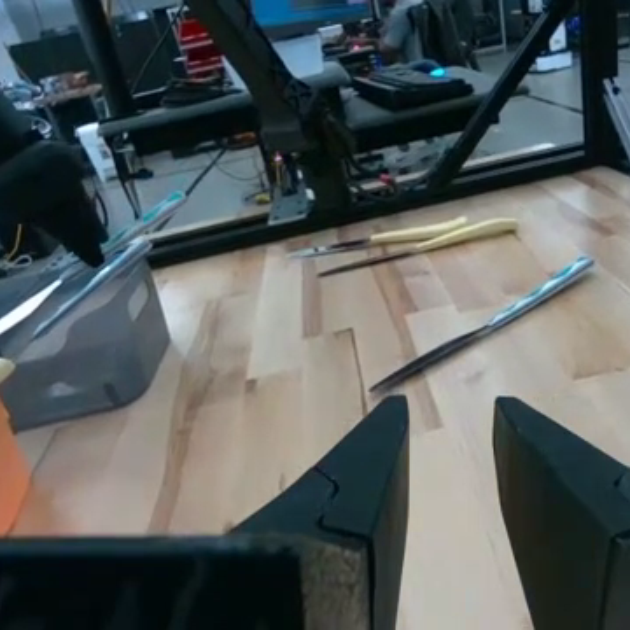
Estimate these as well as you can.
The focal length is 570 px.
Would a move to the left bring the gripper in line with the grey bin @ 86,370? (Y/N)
Y
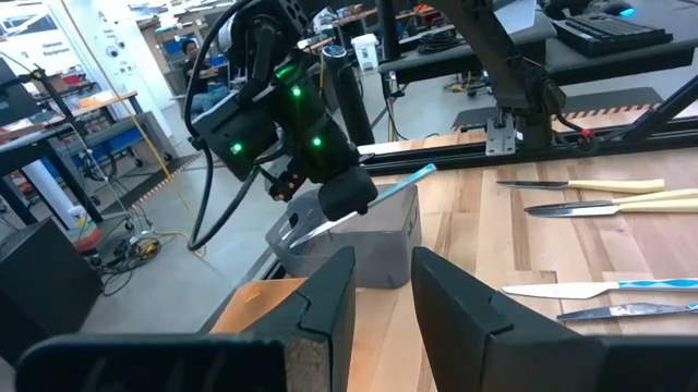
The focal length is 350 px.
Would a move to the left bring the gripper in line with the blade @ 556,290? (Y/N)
N
